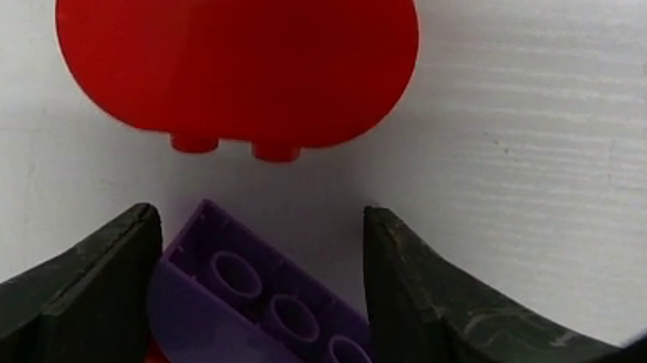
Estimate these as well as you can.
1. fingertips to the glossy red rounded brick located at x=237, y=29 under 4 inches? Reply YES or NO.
YES
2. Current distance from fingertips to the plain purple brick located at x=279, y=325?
Around 2.9 centimetres, I'd say.
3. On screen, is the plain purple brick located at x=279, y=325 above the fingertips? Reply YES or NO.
NO.
